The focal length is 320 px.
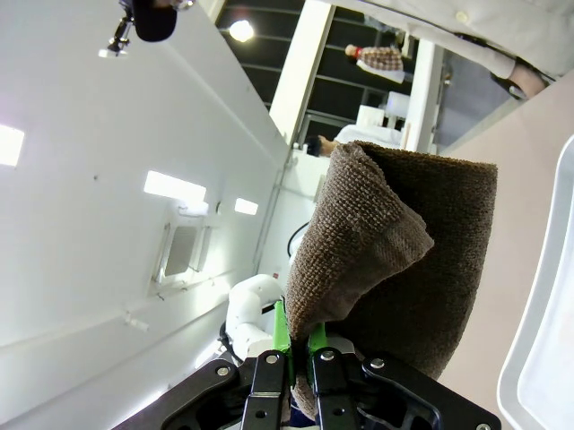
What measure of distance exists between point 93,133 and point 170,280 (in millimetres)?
1739

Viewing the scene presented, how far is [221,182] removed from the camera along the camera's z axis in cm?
354.8

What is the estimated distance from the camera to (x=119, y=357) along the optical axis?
2.365m

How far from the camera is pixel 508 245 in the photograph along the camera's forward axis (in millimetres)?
463

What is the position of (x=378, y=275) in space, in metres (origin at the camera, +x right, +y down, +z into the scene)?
(0.033, 0.019, 0.114)

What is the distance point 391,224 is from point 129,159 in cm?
229.7

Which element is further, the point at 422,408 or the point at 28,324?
the point at 28,324

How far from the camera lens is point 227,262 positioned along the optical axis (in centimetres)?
432.8

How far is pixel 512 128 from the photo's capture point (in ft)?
1.703

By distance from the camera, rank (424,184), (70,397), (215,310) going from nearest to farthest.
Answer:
(424,184), (70,397), (215,310)

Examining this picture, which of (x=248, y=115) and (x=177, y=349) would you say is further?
(x=248, y=115)

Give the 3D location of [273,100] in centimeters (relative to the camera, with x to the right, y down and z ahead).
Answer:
(-23.8, -202.9, 527.7)

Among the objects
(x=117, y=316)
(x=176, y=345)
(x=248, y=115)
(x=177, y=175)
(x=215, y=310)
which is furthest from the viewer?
(x=215, y=310)

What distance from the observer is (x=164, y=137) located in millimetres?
2369

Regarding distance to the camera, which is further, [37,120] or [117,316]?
[117,316]

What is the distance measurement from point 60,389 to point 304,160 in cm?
493.1

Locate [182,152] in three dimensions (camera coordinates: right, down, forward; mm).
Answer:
(-899, -588, 2683)

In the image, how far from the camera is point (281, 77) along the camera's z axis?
5210mm

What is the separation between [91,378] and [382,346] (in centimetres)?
271.8

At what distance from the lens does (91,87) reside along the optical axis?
152.7 cm

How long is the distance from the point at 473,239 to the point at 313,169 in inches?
221.26

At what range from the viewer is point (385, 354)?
0.326 ft

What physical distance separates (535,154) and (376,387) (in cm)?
52.9
